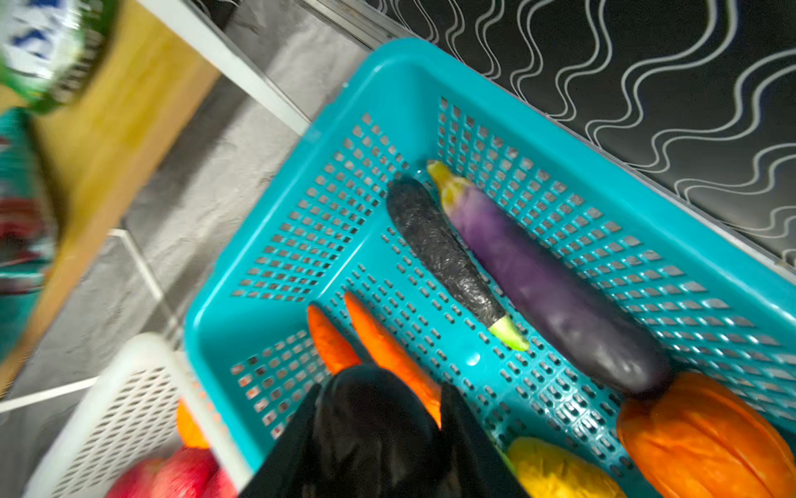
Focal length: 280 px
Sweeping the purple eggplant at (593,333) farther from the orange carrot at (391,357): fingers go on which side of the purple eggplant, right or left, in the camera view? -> left
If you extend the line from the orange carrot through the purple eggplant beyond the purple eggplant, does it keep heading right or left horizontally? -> right
